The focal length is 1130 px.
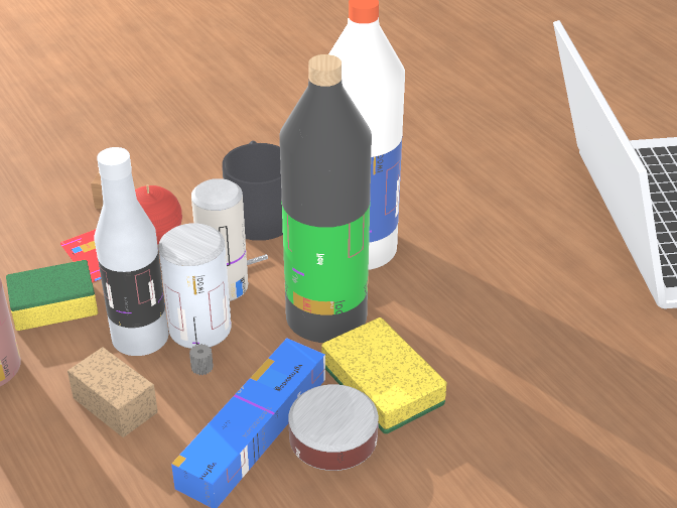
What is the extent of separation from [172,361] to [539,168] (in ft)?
1.800

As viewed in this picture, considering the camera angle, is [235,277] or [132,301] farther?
[235,277]

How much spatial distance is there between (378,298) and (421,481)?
25.6cm

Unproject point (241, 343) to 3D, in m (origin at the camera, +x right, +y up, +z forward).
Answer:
(-0.102, -0.094, 1.194)

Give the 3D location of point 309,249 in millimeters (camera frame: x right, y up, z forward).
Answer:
(-28, 4, 1117)

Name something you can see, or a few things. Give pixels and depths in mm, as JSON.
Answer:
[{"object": "bottle", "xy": [128, 261], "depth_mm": 1098}, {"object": "gear", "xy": [200, 359], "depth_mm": 1143}, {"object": "sponge", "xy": [385, 373], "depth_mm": 1117}, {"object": "box", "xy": [247, 424], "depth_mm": 1057}]

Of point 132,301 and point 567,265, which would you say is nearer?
point 132,301

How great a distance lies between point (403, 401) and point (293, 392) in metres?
0.106

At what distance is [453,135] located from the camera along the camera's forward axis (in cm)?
149.8

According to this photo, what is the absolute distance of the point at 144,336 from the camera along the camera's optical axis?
1164 millimetres

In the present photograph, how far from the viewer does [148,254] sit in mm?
1108

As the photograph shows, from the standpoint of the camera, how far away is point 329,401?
1083mm

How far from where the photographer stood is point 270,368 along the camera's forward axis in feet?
3.653

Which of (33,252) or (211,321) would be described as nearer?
(211,321)

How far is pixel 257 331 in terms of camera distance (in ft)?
3.965

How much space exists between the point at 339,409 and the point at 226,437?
0.111 metres

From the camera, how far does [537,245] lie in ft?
4.335

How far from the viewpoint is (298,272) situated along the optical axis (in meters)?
1.145
